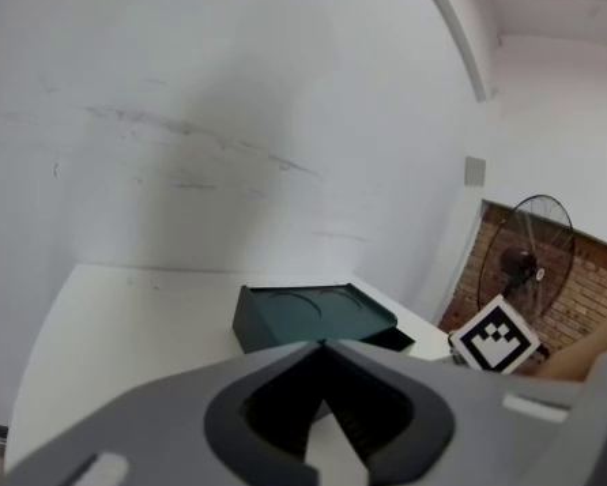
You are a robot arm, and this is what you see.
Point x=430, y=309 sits one hundred thirty-five centimetres from the camera.
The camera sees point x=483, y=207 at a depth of one hundred twenty centimetres.
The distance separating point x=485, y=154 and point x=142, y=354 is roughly one hundred seventy-nine centimetres.
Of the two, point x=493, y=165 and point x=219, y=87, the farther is point x=493, y=165.
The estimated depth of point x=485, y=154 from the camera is one hundred two centimetres.
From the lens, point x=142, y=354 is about twenty-one centimetres away.
